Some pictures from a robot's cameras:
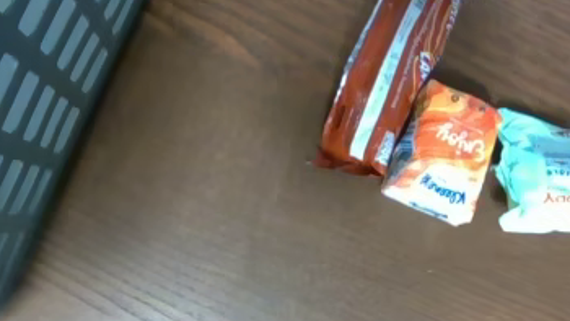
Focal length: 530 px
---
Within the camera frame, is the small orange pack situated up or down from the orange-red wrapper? down
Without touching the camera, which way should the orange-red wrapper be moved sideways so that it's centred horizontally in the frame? left
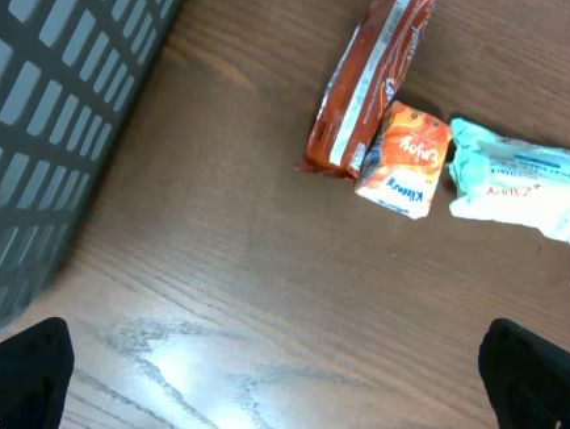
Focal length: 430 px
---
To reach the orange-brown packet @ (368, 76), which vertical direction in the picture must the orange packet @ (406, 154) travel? up
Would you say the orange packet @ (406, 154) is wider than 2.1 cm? Yes
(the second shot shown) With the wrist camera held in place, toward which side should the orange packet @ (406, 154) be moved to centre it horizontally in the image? left
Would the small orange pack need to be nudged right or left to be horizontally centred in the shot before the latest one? left
